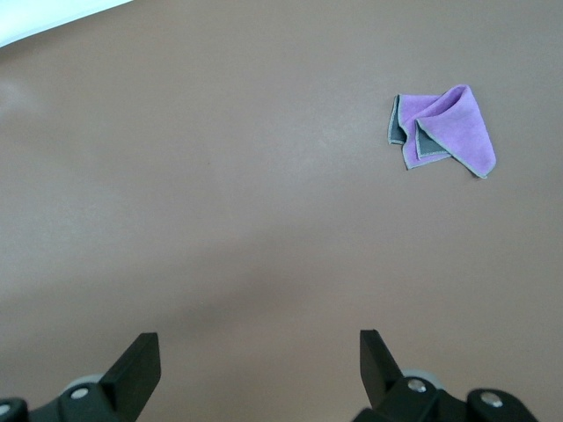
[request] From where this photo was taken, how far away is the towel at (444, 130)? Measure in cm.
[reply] The towel at (444, 130) sits 58.5 cm from the camera.
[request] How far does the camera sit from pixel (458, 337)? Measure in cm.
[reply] From where the picture was taken, pixel (458, 337) is about 62.6 cm away.
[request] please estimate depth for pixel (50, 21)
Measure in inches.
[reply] The depth of pixel (50, 21) is 23.1 in.
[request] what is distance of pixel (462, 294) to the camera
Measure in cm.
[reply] Seen from the camera, pixel (462, 294) lies at a depth of 61.9 cm.
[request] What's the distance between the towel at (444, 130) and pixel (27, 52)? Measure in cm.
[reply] Pixel (27, 52) lies at a distance from the towel at (444, 130) of about 75.2 cm.
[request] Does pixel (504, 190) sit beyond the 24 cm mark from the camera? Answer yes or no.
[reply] yes
